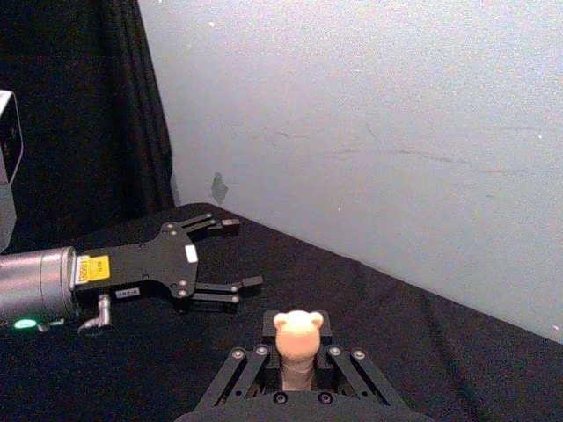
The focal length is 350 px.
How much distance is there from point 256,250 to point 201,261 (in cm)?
9.5

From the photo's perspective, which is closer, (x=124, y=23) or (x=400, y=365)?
(x=400, y=365)

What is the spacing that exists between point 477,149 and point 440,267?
0.519 feet

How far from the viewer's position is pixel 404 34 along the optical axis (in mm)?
393

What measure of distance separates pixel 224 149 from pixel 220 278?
0.308 m

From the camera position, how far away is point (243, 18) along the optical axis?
1.877 ft

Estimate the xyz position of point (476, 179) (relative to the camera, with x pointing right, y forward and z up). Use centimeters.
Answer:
(21.9, 38.3, 3.5)

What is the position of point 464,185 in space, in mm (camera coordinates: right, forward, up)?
(212, 394, 30)

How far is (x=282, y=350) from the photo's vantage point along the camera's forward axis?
0.436ft

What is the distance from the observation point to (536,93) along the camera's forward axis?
1.055 feet

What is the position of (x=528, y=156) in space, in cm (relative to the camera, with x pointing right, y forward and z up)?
(24.8, 34.1, 5.4)

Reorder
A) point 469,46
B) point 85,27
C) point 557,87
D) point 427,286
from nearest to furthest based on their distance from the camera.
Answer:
1. point 557,87
2. point 469,46
3. point 427,286
4. point 85,27

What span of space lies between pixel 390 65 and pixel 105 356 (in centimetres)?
47.3

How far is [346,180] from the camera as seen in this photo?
519mm

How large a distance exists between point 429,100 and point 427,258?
201 mm

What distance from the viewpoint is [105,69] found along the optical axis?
31.86 inches

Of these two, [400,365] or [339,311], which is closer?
[400,365]

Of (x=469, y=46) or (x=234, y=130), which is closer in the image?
(x=469, y=46)

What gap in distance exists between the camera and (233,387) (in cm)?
11.9

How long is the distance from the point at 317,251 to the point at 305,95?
0.251 meters

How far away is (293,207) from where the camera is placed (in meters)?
0.624

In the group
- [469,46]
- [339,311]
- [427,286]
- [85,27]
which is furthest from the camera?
[85,27]

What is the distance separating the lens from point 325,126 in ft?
1.700
